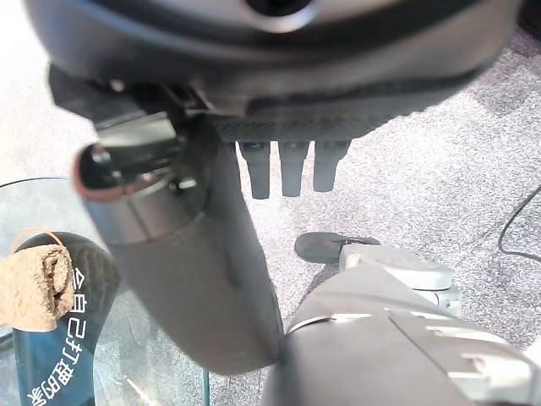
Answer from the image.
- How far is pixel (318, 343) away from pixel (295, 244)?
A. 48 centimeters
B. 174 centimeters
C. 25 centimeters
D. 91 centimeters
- A
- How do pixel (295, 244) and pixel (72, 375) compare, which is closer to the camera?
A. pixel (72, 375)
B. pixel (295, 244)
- A
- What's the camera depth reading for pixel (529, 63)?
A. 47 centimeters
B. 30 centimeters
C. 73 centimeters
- A
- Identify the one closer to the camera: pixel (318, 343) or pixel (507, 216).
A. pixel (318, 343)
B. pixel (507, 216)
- A
